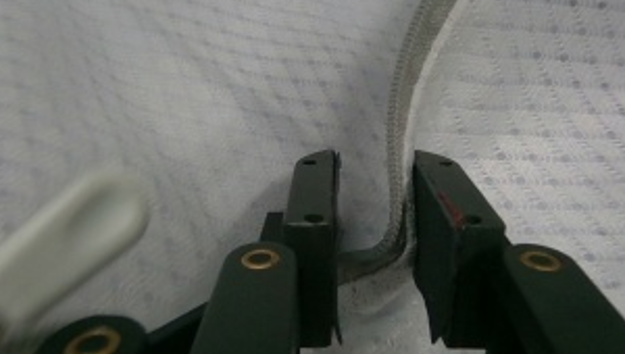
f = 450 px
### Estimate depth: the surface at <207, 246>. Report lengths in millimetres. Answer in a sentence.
Along the camera's viewing axis, the surface at <207, 246> is 116 millimeters out.

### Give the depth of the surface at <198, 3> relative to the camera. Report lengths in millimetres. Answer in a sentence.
The surface at <198, 3> sits 141 millimeters from the camera.

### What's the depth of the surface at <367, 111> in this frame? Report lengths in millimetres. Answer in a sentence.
From the viewpoint of this photo, the surface at <367, 111> is 119 millimeters away.

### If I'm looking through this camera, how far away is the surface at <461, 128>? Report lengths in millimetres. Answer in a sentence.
The depth of the surface at <461, 128> is 116 millimeters.

